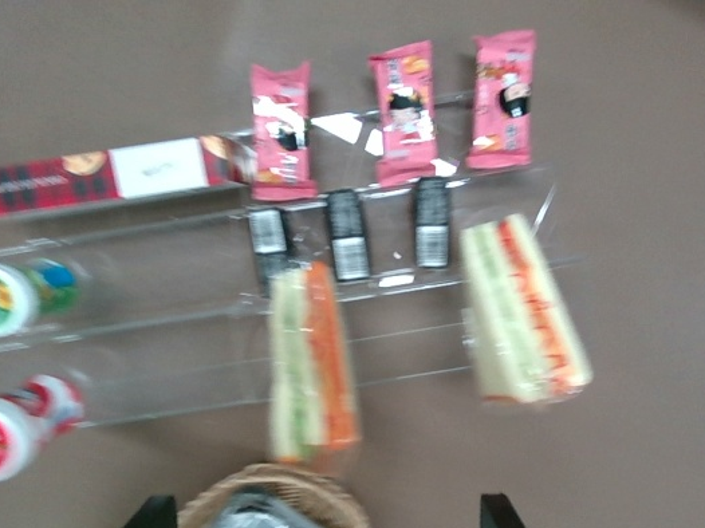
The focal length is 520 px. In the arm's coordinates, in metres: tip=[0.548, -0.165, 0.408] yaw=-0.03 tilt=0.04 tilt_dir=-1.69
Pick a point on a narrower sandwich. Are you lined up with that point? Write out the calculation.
Narrower sandwich: at (528, 351)
Going straight down, the gripper lands at: (360, 307)
Error right in the image ≈ 0.113 m
Error up in the image ≈ 0.002 m
Image right, in the arm's axes = (cos(yaw), sin(yaw)) = (cos(-0.03), sin(-0.03)) = (1.000, -0.030)
Image up, in the arm's axes = (-sin(yaw), cos(yaw)) = (0.030, 1.000)
Move = error right * image right + error up * image up = 0.113 * (1.000, -0.030) + 0.002 * (0.030, 1.000) = (0.113, -0.001) m
New position = tip + move = (0.548, -0.165) + (0.113, -0.001) = (0.661, -0.166) m
Distance to move = sqrt(0.113^2 + (-0.001)^2) = 0.113 m
Lined up (within 0.02 m)? 0.113 >= 0.02, so no
